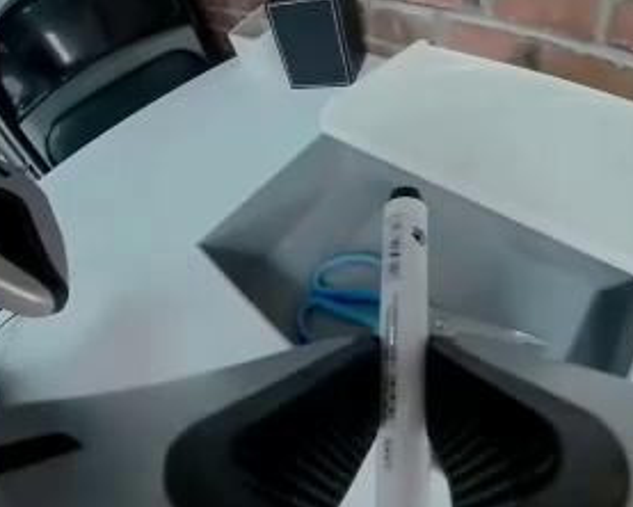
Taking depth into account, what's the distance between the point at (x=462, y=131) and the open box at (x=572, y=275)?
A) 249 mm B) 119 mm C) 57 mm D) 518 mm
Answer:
B) 119 mm
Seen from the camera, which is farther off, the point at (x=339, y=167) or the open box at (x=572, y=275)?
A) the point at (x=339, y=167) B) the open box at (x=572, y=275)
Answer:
A) the point at (x=339, y=167)
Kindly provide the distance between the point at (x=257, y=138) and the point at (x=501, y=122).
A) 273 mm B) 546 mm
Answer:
A) 273 mm
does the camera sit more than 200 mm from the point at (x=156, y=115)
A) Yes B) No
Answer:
A) Yes
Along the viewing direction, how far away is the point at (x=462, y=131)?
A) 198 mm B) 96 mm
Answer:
A) 198 mm
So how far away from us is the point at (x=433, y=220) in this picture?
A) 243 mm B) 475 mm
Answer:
A) 243 mm
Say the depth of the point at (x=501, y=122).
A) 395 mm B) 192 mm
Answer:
B) 192 mm
